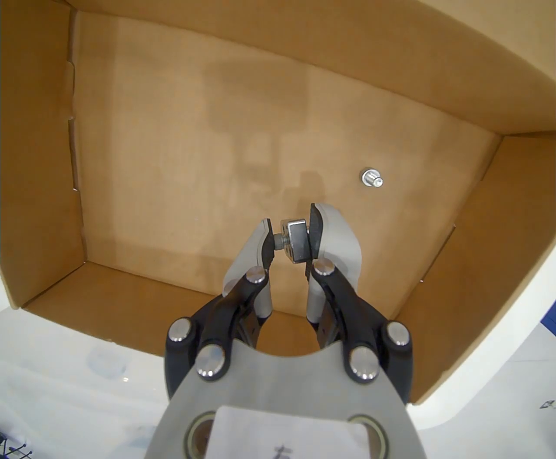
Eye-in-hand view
The point at [159, 400] appears at a camera distance of 26.9 centimeters.
The estimated depth of the point at [221, 124] from the camera is 13.9 centimeters.
The z-distance from the camera to the point at [220, 218] is 16.5 centimeters.
Seen from the camera, of the point at [364, 279] and the point at [442, 31] the further one is the point at [364, 279].
Depth-wise, of the point at [326, 142] and the point at [452, 21], the nearer is the point at [452, 21].
